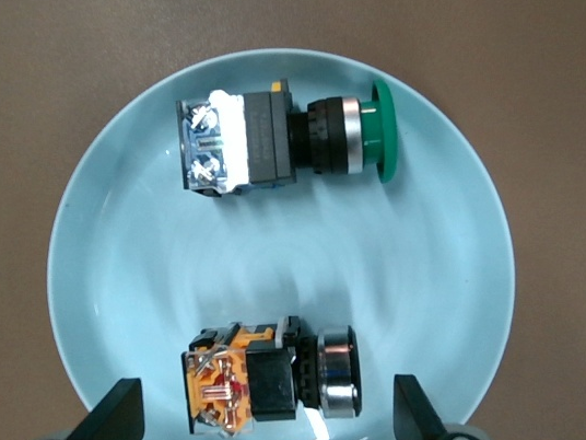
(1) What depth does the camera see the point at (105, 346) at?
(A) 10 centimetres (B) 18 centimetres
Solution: (B) 18 centimetres
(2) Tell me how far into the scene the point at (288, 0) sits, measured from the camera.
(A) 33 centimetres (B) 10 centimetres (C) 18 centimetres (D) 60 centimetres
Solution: (C) 18 centimetres
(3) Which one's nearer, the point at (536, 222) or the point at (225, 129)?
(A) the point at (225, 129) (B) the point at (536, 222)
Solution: (A) the point at (225, 129)
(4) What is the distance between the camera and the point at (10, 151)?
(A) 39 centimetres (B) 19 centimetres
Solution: (B) 19 centimetres
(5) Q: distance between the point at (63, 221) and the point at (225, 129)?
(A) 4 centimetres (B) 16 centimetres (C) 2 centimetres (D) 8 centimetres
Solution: (D) 8 centimetres
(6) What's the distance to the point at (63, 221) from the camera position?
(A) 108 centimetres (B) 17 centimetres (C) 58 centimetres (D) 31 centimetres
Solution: (B) 17 centimetres
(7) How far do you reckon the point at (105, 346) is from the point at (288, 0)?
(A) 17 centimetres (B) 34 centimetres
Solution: (A) 17 centimetres
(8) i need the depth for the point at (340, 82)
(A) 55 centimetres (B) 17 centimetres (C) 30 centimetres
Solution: (B) 17 centimetres
